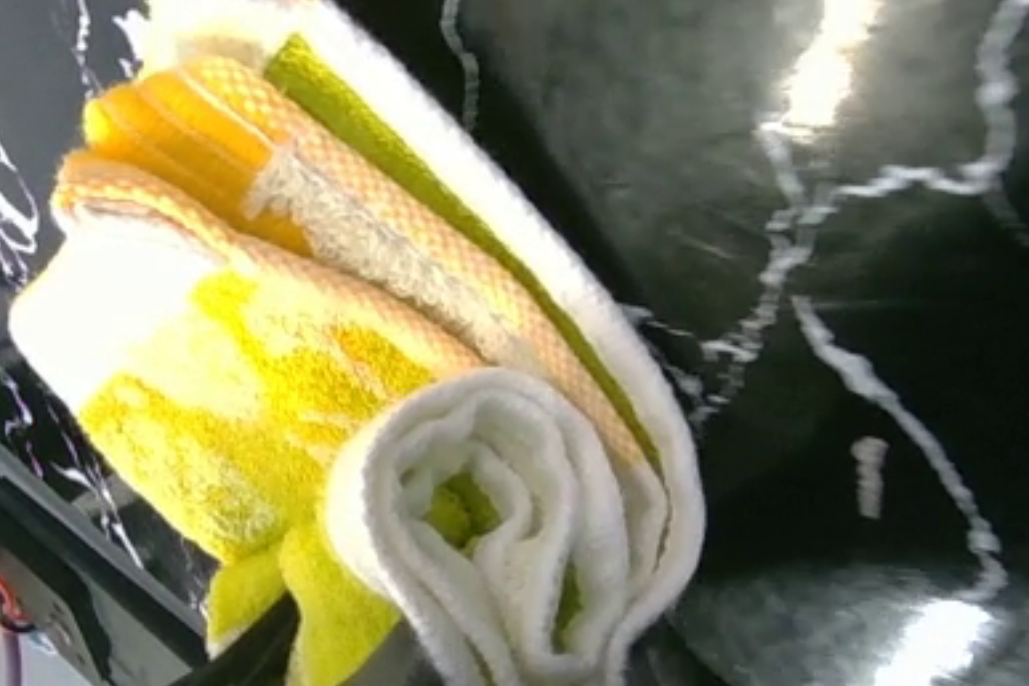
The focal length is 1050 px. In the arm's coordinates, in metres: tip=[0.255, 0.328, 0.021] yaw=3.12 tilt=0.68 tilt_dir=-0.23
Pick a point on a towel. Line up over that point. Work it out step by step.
Towel: pixel (474, 474)
Where the gripper would land: (593, 553)
Gap right in the picture: about -0.005 m
Gap up in the picture: about 0.027 m
Picture right, in the arm's axes = (cos(yaw), sin(yaw)) = (cos(3.12), sin(3.12)) = (-1.000, 0.022)
Picture up, in the arm's axes = (-sin(yaw), cos(yaw)) = (-0.022, -1.000)
Move = gap right * picture right + gap up * picture up = -0.005 * (-1.000, 0.022) + 0.027 * (-0.022, -1.000) = (0.004, -0.027) m
Goal = tip + move = (0.255, 0.328) + (0.004, -0.027) = (0.259, 0.301) m
Distance to move = sqrt(0.004^2 + (-0.027)^2) = 0.027 m
Lined up already (within 0.02 m)? 0.027 >= 0.02, so no
